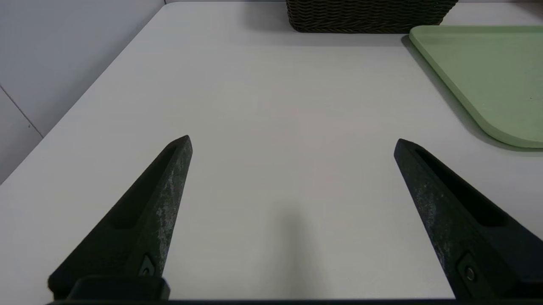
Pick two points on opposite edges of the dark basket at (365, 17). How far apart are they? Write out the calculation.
Real span: about 23.5 cm
Edges: (288, 16), (443, 16)
Span in the image = 443 - 288 = 155 px
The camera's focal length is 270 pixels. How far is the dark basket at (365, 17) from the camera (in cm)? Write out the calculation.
Distance from the camera = focal length * real span / span in the image = 270 * 23.5 / 155 = 40.9 cm
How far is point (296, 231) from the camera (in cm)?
19.3
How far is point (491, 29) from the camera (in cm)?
42.2
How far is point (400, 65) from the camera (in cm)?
36.3
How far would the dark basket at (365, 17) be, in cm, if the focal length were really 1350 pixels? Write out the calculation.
Distance from the camera = focal length * real span / span in the image = 1350 * 23.5 / 155 = 204.7 cm
